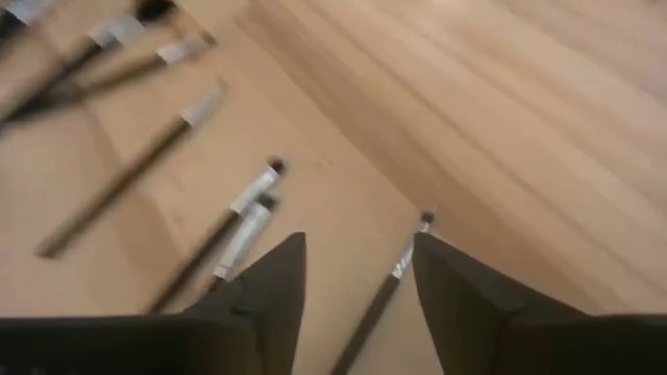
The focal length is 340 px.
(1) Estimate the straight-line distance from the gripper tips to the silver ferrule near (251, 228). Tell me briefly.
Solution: I estimate 8.2 cm.
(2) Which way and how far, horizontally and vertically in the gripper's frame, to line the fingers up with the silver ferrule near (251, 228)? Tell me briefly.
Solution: You'd move 5.1 cm to the left and 2.4 cm down.
